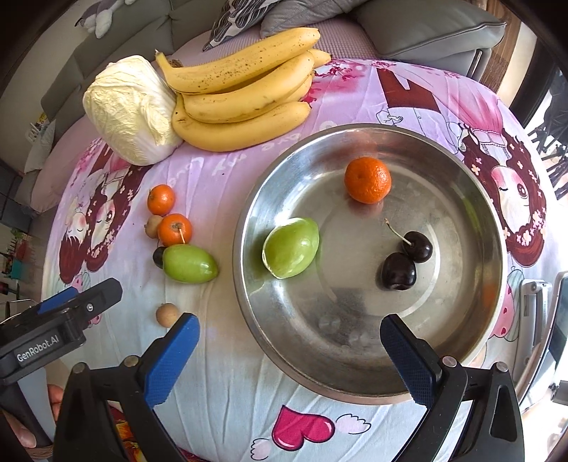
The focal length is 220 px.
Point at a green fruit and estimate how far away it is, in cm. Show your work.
Location: (291, 246)
Endpoints: (268, 270), (316, 222)
Size in the image = sqrt((316 - 268)**2 + (270 - 222)**2) = 68 px
Physical size ~ 5.3 cm
Depth = focal length * physical size / size in the image = 220 * 5.3 / 68 = 17.1 cm
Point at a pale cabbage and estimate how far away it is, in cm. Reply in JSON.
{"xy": [130, 110], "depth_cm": 15.1}
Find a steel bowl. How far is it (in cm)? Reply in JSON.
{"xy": [472, 198], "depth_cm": 14.4}
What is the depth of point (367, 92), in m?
0.224
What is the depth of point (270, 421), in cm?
15.0
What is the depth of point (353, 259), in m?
0.180
